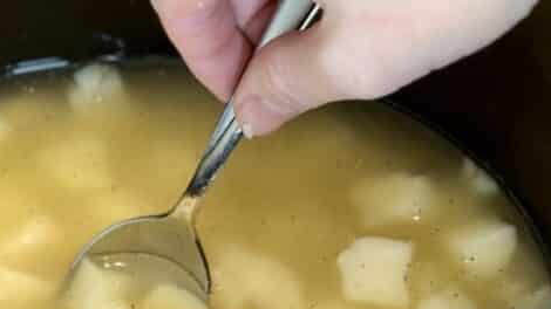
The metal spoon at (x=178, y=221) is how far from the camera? Looking through the camera, the metal spoon at (x=178, y=221) is about 58.4 centimeters away.
